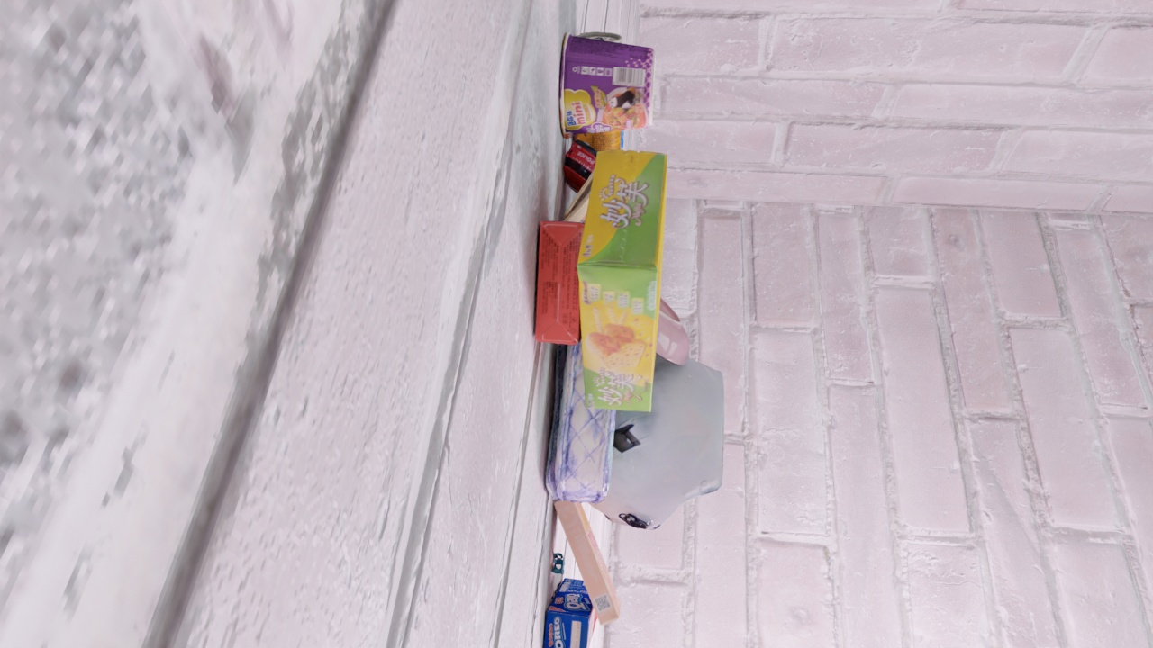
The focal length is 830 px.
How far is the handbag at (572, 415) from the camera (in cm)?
94.5
